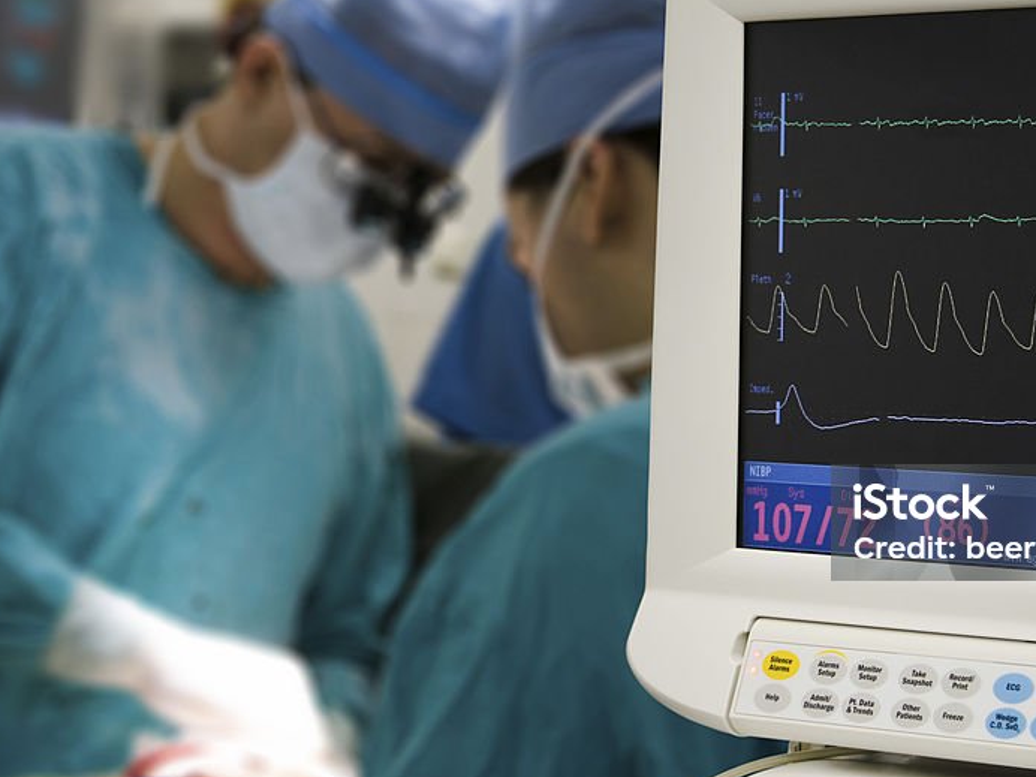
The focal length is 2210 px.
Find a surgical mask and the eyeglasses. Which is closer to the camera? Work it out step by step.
Surgical mask: pixel (607, 366), depth: about 119.9 cm
Eyeglasses: pixel (387, 187), depth: about 140.2 cm
Comparison: 119.9 < 140.2
Answer: surgical mask
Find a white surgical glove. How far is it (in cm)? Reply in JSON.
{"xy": [189, 671], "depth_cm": 134.8}
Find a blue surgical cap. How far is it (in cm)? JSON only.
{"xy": [598, 30], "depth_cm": 113.3}
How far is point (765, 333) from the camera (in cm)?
75.6
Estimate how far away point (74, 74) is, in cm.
155.7
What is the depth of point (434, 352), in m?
1.407
